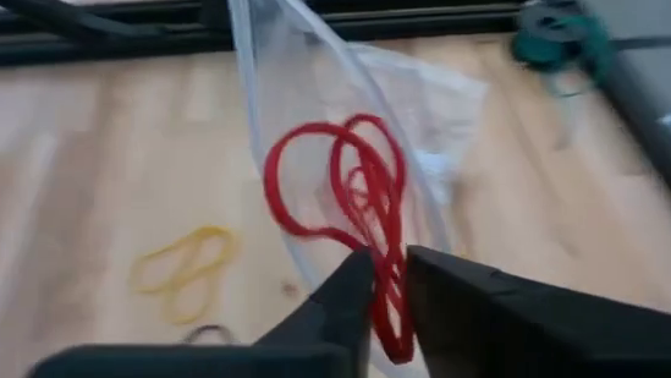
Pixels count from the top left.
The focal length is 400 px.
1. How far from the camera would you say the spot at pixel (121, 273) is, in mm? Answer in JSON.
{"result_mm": 289}
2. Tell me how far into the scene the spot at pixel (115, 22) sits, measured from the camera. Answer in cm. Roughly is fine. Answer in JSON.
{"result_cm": 41}
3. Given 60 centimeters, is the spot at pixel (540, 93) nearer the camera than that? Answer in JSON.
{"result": true}
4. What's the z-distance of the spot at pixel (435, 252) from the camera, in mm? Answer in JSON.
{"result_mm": 97}
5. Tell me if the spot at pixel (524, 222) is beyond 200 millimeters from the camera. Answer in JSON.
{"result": true}
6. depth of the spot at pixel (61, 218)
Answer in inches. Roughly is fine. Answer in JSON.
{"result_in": 12}
